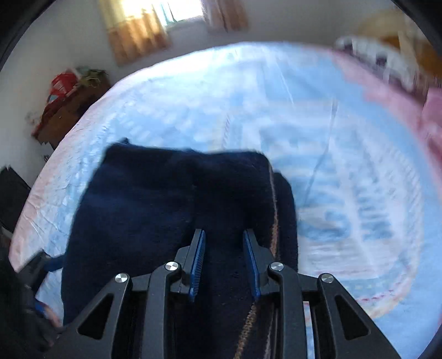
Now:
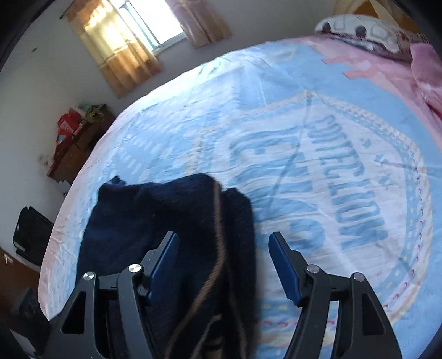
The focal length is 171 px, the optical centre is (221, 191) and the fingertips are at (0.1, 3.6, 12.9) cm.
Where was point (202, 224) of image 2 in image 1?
[264, 203]
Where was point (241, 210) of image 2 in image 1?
[287, 195]
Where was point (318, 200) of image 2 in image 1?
[345, 197]
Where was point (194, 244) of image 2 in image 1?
[245, 220]
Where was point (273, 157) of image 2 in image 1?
[305, 152]
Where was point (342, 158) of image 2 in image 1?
[363, 167]
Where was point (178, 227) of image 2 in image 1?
[226, 203]
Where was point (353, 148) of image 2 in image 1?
[370, 161]
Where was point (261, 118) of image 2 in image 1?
[290, 114]
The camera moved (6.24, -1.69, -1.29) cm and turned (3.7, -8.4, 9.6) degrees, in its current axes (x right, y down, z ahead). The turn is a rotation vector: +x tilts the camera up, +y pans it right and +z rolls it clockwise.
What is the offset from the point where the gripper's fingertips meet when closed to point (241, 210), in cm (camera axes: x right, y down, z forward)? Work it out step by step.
Same point in image 1: (287, 195)
Lens distortion: small
Without the rotation = (287, 195) rotated by (-3.7, 8.4, -9.6) degrees = (318, 193)
Shift in x = 318 − 241 = 77 px
Pixels from centre = 318 − 221 = 97 px
Depth = (focal length × move right − pixels from centre × move ahead) ÷ shift = (171 × 6.24 − 97 × (-1.29)) ÷ 77 = (1067.04 − (-125.13)) ÷ 77 = 1192.17 ÷ 77 = 15.5 cm
Right of the camera = (x − centre x) × depth ÷ focal length = (241 − 221) × 15.5 ÷ 171 = 1.8 cm
Down from the camera = (y − centre y) × depth ÷ focal length = (210 − 191) × 15.5 ÷ 171 = 1.7 cm
Offset = (right, down, depth) − fingertips = (1.8, 1.7, 15.5) − (0.1, 3.6, 12.9) = (1.7, -1.9, 2.6) cm
If I closed now, would that point be between the fingertips? no
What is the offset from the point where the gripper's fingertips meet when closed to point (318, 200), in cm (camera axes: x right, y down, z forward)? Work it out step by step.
Same point in image 1: (345, 197)
Lens distortion: too large to triangulate
Depth by eye ≈ 13.7 cm
Right of the camera ≈ 8.8 cm
Down from the camera ≈ 0.9 cm
Offset = (right, down, depth) − fingertips = (8.8, 0.9, 13.7) − (0.1, 3.6, 12.9) = (8.7, -2.7, 0.8) cm
If I closed now, would that point be between the fingertips? no
